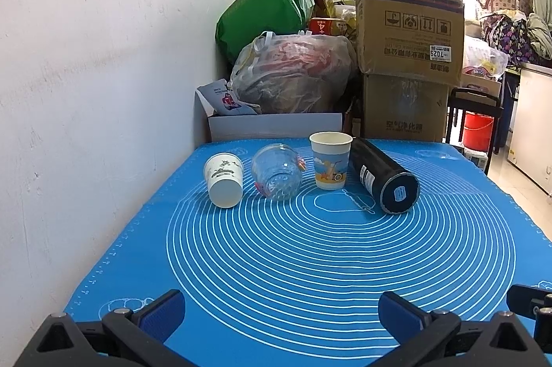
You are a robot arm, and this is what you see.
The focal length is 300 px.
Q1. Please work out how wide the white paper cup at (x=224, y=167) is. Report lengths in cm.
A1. approximately 5.7 cm

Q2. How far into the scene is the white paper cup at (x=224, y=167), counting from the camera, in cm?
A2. approximately 43.9 cm

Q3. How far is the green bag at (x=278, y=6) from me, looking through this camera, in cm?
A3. approximately 68.1 cm

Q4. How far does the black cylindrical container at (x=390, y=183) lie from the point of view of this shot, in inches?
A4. approximately 15.0 in

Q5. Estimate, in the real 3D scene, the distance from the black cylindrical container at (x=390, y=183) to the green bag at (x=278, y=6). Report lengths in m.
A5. approximately 0.667 m

